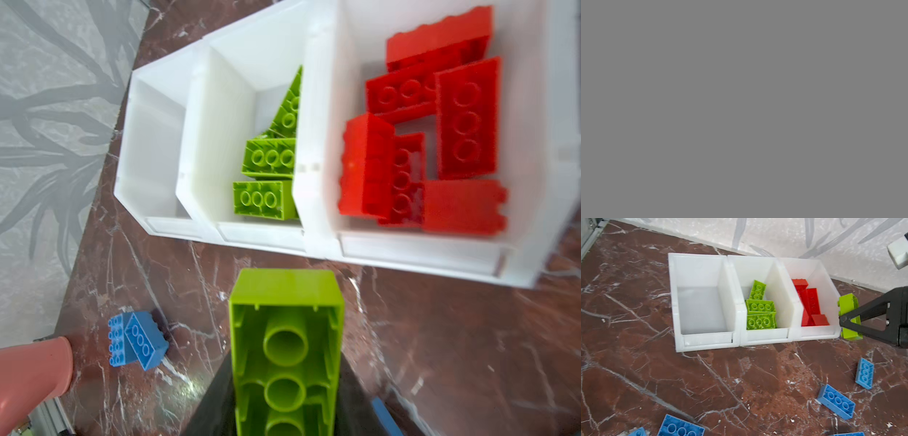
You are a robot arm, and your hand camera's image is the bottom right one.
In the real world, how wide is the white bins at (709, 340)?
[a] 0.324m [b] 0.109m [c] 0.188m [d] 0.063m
[c]
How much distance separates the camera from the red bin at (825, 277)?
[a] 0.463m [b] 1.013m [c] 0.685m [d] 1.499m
[a]
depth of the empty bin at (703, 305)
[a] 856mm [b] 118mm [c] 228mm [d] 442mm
[d]
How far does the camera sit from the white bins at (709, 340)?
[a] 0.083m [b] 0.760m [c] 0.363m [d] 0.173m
[c]
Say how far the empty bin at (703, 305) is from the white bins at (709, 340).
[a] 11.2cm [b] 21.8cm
[a]
